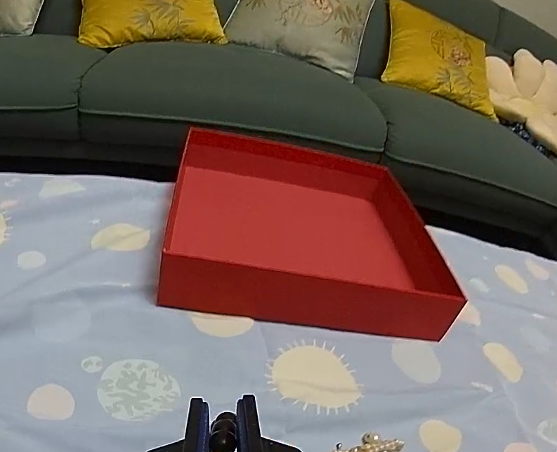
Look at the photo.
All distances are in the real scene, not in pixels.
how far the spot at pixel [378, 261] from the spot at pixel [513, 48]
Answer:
170 centimetres
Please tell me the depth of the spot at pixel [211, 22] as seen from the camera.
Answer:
119 centimetres
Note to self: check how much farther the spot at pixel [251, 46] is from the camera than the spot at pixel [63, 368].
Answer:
101 centimetres
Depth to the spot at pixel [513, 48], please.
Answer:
159 centimetres
